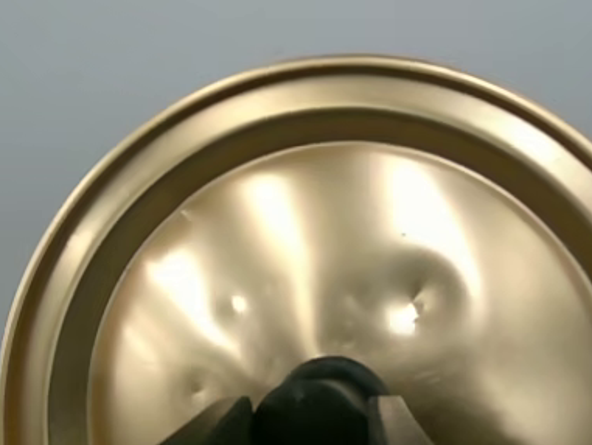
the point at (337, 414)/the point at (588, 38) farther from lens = The point at (588, 38)
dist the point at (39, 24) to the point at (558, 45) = 30.0 cm
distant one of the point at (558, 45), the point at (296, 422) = The point at (558, 45)
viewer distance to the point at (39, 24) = 36.8 cm
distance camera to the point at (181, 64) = 37.1 cm
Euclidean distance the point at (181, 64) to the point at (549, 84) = 22.1 cm
